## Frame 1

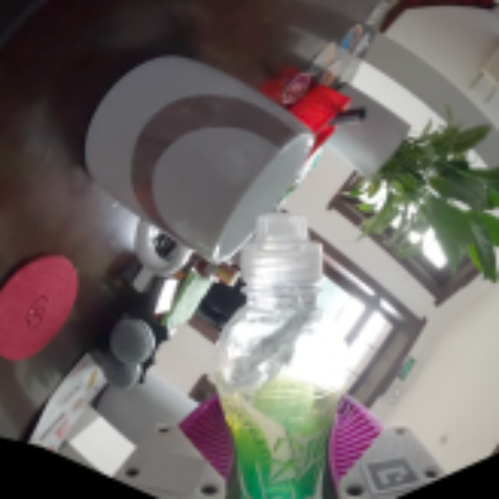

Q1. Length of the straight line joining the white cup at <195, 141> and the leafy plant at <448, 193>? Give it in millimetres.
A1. 455

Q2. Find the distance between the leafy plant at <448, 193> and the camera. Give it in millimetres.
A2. 362

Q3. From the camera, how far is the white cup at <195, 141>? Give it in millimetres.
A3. 98

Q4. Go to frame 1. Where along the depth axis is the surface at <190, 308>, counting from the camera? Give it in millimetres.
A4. 427

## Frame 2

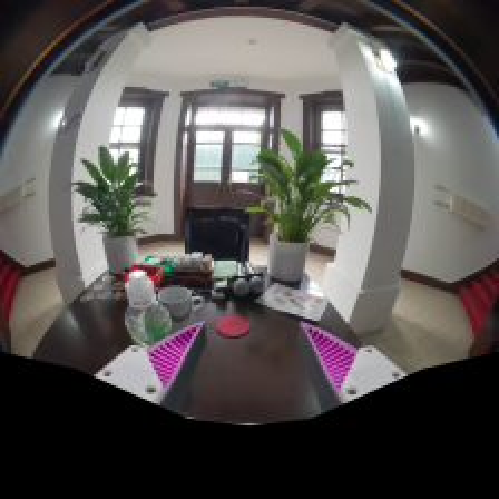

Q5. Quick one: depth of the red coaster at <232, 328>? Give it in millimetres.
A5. 463

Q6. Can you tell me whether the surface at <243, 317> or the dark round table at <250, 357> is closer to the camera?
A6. dark round table at <250, 357>

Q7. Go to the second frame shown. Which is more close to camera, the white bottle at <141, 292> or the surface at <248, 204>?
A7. white bottle at <141, 292>

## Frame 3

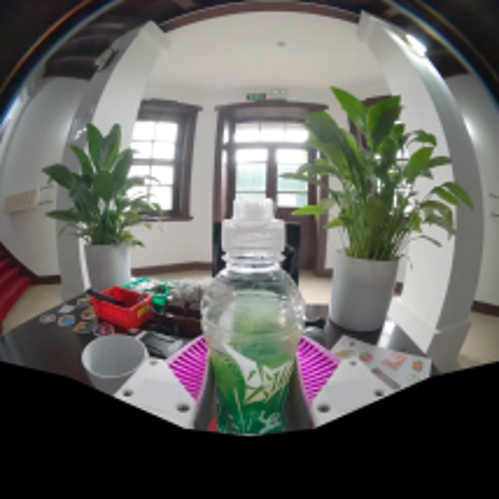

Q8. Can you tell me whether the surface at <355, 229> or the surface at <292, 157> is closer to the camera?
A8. surface at <355, 229>

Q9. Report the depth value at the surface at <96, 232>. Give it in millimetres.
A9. 461

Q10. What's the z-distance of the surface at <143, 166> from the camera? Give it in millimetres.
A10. 2771

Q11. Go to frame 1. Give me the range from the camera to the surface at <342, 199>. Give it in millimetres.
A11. 3188

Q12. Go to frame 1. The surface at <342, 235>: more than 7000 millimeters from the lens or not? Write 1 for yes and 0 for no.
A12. 0

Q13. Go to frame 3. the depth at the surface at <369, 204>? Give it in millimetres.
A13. 322

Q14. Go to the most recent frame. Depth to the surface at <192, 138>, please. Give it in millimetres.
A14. 3040

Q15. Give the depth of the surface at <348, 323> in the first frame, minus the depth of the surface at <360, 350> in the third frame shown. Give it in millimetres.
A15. 3049

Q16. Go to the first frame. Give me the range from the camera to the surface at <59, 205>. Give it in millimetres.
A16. 116

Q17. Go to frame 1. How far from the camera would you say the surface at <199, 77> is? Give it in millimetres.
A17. 104

